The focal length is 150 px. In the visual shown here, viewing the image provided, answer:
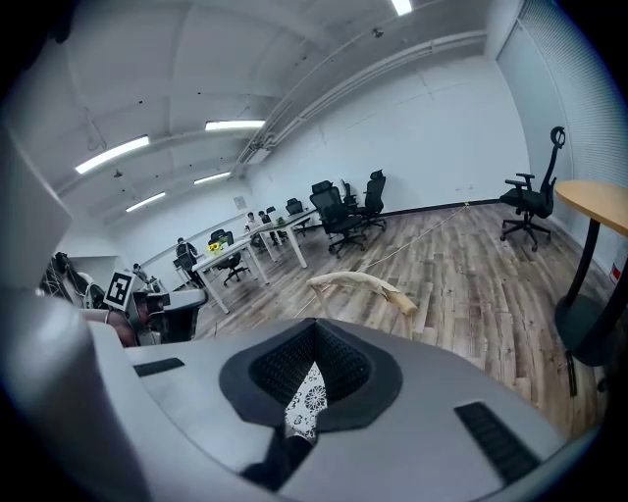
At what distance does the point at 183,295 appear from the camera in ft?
0.64

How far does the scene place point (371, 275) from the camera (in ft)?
5.01
